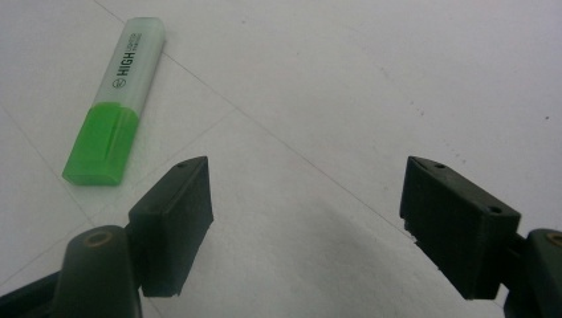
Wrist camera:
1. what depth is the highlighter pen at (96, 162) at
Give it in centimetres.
Approximately 13.3 centimetres.
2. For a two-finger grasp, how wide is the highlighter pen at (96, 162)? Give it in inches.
It's about 1.0 inches across.
